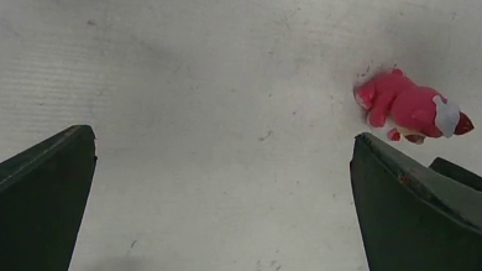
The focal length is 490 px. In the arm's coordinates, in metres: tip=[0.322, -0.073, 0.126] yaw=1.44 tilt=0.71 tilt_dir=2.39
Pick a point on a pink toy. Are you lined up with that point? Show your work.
Pink toy: at (422, 115)
Spot straight below the gripper: (130, 51)
Gap right in the picture ~ 0.153 m
Gap up in the picture ~ -0.043 m
Picture right, in the arm's axes = (cos(yaw), sin(yaw)) = (cos(1.44), sin(1.44)) = (0.130, 0.991)
Picture up, in the arm's axes = (-sin(yaw), cos(yaw)) = (-0.991, 0.130)
Move = gap right * picture right + gap up * picture up = 0.153 * (0.130, 0.991) + (-0.043) * (-0.991, 0.130) = (0.063, 0.146) m
Target = tip + move = (0.322, -0.073) + (0.063, 0.146) = (0.385, 0.073) m
Length of the move = sqrt(0.063**2 + 0.146**2) = 0.159 m
Lined up (within 0.02 m)? 0.159 >= 0.02, so no
